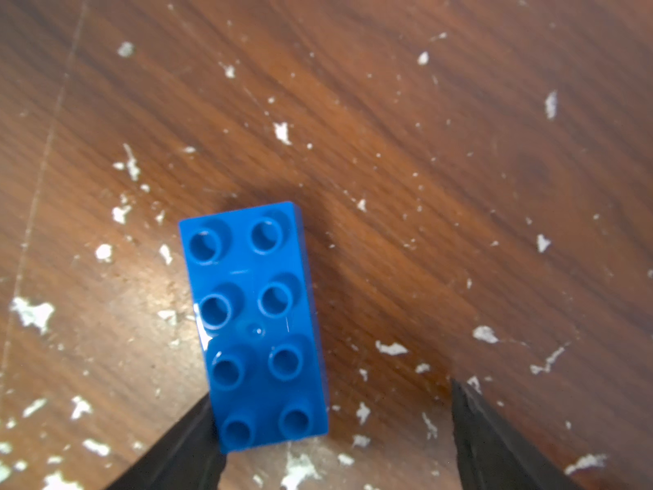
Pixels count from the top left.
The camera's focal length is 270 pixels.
How far into the scene is the surface at (x=427, y=54), counting from the camera?
A. 194 millimetres B. 93 millimetres
B
Taking depth into account, what's the distance between the surface at (x=318, y=166) and the surface at (x=587, y=437)?
A. 243 millimetres B. 776 millimetres C. 434 millimetres D. 136 millimetres
D
What depth would a depth sensor at the camera report for the surface at (x=587, y=437)?
A. 99 millimetres B. 153 millimetres C. 64 millimetres D. 41 millimetres
A
Find the distance between the surface at (x=130, y=275) and the camera.
A. 96 millimetres B. 45 millimetres C. 21 millimetres D. 205 millimetres
A
